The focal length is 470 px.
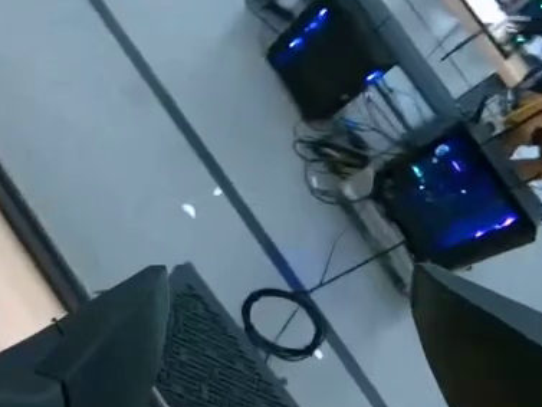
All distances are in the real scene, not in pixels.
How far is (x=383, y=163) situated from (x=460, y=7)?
30.30 inches

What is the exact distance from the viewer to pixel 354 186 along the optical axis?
2.200m

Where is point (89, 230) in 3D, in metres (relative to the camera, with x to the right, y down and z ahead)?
(-0.552, 0.083, 1.380)

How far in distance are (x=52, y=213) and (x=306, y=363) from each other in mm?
1030

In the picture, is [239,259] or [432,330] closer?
[432,330]

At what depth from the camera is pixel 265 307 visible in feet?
5.548

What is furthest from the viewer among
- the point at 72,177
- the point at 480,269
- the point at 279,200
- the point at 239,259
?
the point at 480,269

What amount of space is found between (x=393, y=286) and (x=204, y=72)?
4.419 feet

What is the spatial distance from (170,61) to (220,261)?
3.023 ft

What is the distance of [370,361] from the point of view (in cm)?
194.0

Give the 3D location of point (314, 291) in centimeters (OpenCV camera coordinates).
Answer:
(17.2, 35.8, 191.1)

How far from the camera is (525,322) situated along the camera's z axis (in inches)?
2.98

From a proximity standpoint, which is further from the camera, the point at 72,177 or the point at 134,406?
the point at 72,177

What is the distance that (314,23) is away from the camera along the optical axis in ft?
7.615

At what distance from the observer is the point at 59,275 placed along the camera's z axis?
0.413 m

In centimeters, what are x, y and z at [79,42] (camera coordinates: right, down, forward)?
(-72.1, -60.6, 170.1)

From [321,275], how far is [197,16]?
1383 mm

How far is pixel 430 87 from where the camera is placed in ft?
7.107

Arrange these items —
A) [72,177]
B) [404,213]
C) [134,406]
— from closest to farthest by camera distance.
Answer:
1. [134,406]
2. [72,177]
3. [404,213]

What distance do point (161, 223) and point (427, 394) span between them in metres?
1.414

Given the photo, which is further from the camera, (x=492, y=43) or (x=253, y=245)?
(x=492, y=43)

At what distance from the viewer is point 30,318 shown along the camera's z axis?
0.394 metres

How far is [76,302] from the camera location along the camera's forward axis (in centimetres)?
41.2
